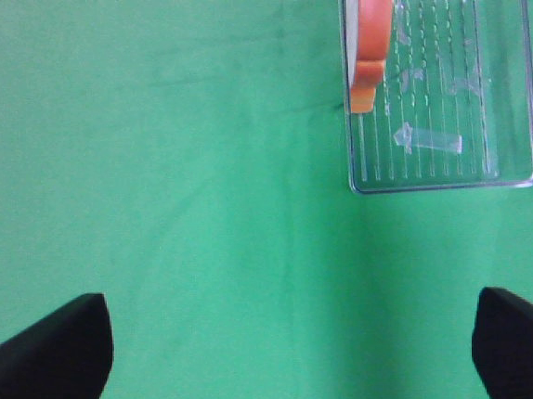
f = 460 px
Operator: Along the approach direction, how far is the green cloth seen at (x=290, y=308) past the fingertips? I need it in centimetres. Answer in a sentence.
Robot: Projected onto the approach axis, the distance from the fingertips to the green cloth seen at (x=290, y=308) comes to 21.7 cm.
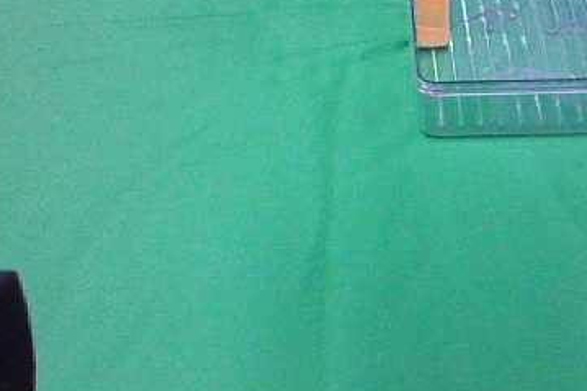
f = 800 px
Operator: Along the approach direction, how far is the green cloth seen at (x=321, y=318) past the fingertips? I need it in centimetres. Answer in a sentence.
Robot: Projected onto the approach axis, the distance from the fingertips to the green cloth seen at (x=321, y=318) comes to 22.1 cm.
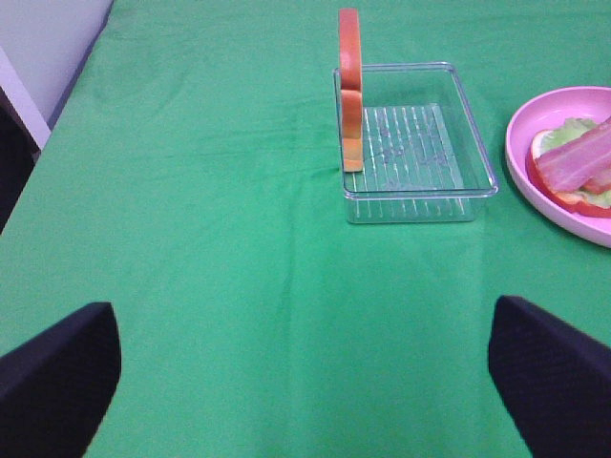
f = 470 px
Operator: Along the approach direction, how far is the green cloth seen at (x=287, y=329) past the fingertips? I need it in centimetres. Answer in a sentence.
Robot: Projected onto the approach axis, the distance from the fingertips to the green cloth seen at (x=287, y=329) comes to 22.1 cm.
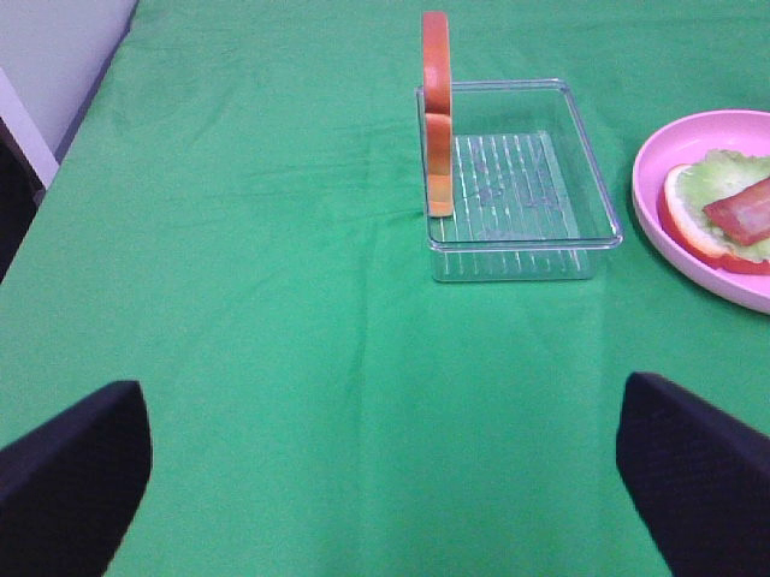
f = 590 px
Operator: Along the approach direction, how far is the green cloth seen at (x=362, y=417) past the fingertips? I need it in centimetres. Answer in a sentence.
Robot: Projected onto the approach axis, the distance from the fingertips to the green cloth seen at (x=362, y=417) comes to 22.0 cm.
